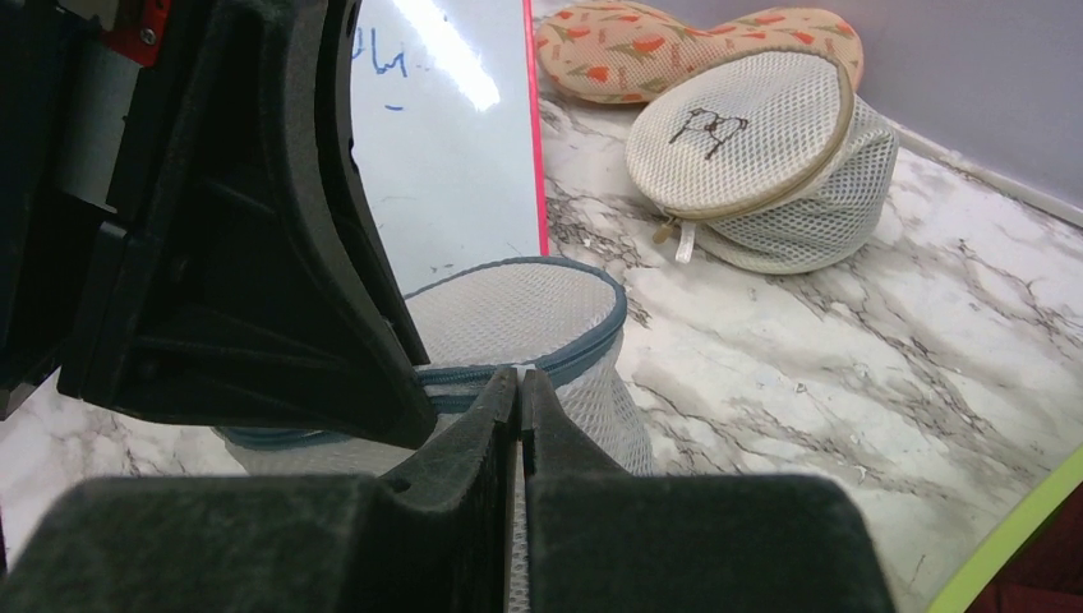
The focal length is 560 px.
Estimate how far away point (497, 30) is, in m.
0.403
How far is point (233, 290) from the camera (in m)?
0.124
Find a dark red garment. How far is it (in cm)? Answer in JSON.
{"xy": [1036, 586], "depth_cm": 24.6}
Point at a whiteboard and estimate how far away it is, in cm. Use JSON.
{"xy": [441, 86], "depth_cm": 39.2}
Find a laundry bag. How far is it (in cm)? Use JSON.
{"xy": [761, 150], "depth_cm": 35.9}
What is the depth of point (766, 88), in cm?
38.8
